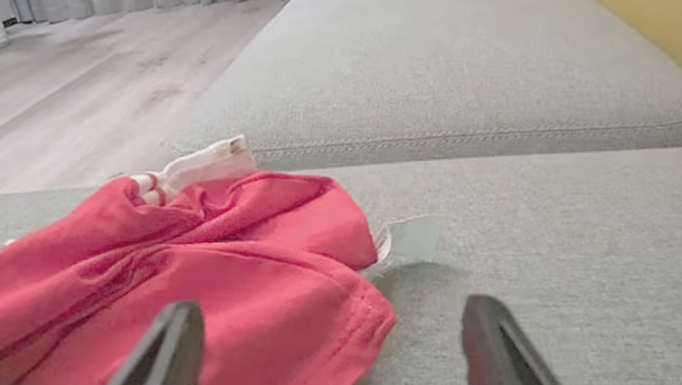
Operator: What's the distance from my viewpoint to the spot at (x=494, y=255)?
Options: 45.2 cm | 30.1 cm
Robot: 30.1 cm
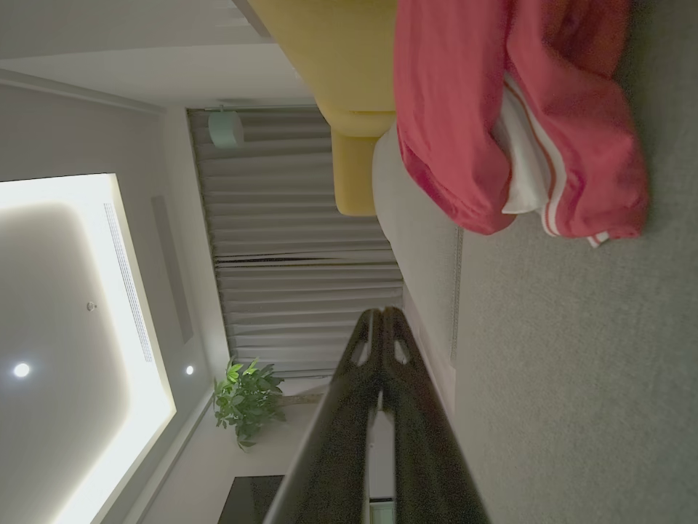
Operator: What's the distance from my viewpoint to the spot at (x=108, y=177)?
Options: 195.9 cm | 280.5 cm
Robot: 280.5 cm
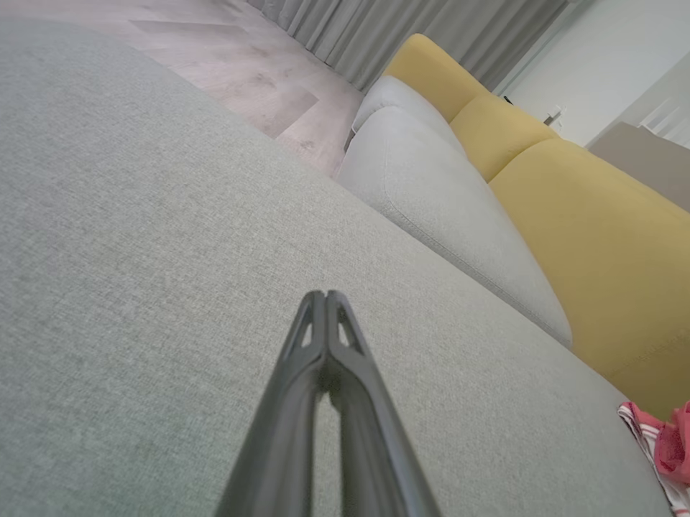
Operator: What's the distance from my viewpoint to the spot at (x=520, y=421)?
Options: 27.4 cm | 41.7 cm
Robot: 27.4 cm
